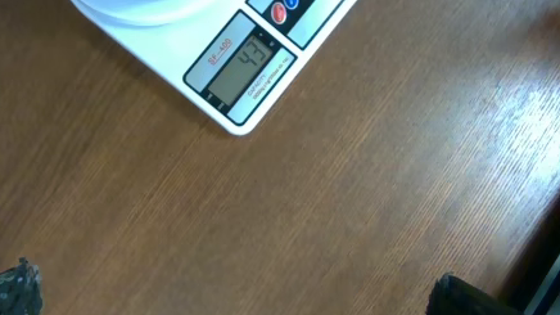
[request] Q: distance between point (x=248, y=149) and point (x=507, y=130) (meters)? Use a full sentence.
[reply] Measured point to point, point (x=248, y=149) and point (x=507, y=130) are 0.200 m apart.
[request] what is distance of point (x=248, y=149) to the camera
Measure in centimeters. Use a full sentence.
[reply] From the viewpoint of this photo, point (x=248, y=149) is 31.4 cm away.
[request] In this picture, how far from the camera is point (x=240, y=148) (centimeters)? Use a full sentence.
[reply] From the viewpoint of this photo, point (x=240, y=148) is 31.4 cm away.
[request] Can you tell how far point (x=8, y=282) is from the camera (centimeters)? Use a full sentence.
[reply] In camera coordinates, point (x=8, y=282) has a depth of 7.8 cm.
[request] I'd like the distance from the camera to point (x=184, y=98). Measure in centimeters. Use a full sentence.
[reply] Along the camera's viewing axis, point (x=184, y=98) is 31.2 cm out.
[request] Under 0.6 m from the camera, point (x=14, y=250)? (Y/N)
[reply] Y
